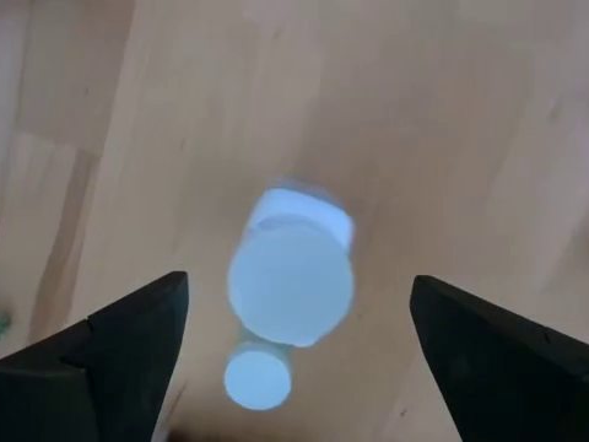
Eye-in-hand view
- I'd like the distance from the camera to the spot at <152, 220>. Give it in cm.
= 20.3
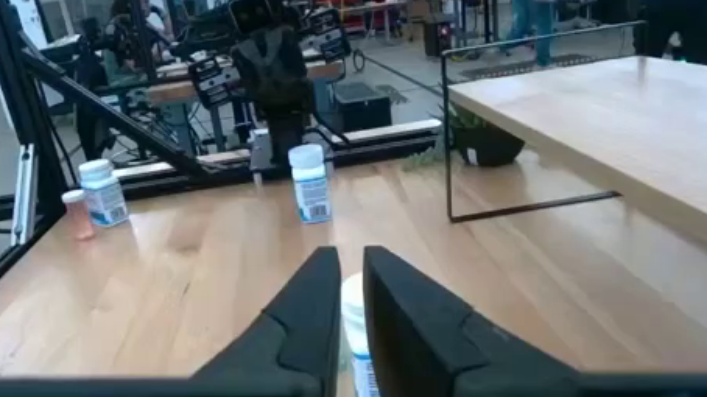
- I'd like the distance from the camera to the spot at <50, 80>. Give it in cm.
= 69.0
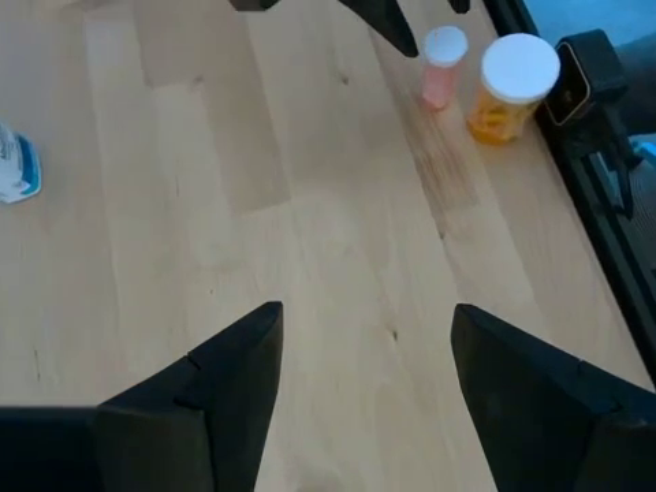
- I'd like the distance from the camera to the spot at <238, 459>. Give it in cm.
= 7.4
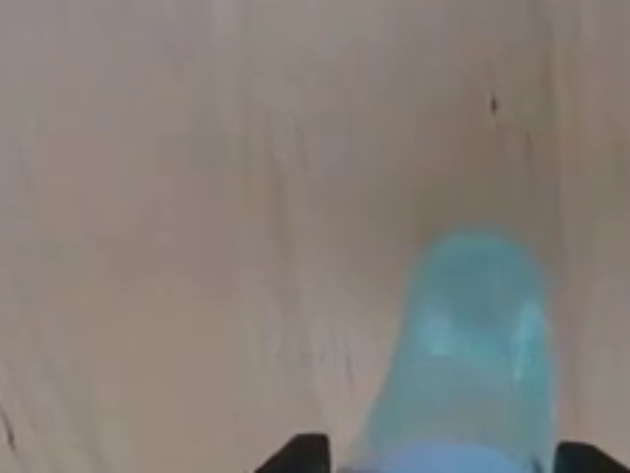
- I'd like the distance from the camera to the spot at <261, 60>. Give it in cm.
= 15.4
